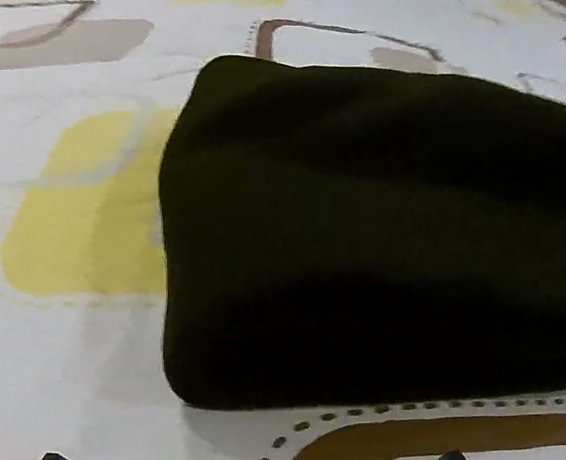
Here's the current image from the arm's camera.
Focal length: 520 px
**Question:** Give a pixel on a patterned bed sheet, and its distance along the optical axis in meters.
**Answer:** (115, 365), 0.207m

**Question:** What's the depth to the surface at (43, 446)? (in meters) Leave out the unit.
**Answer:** 0.172

